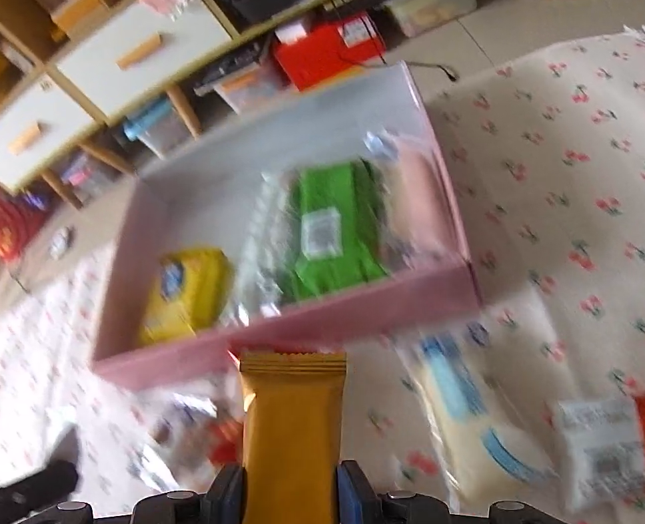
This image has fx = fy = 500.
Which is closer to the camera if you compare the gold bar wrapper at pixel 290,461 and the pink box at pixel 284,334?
the gold bar wrapper
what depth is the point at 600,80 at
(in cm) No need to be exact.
31 cm
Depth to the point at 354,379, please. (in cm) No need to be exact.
27 cm
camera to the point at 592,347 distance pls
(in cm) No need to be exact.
22 cm
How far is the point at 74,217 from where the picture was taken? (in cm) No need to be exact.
134 cm
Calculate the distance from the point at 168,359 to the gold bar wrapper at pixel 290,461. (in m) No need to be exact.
0.19 m
